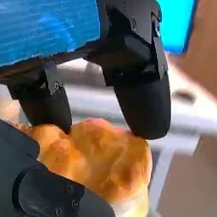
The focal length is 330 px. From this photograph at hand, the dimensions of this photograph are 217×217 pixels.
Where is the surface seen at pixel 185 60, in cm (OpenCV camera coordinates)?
(78.7, -48.6, 346.7)

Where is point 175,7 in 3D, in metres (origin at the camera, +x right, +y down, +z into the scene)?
(0.210, -0.313, 1.063)

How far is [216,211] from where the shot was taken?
1.808m

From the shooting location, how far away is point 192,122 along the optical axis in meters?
1.011

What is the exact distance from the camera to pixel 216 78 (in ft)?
10.721

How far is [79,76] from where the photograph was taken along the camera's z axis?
0.980 meters

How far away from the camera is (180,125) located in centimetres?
101.8

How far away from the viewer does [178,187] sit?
1994 millimetres

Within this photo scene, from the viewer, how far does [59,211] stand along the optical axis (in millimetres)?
101

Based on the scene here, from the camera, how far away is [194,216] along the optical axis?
172.0 cm

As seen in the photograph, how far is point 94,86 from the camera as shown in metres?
0.929
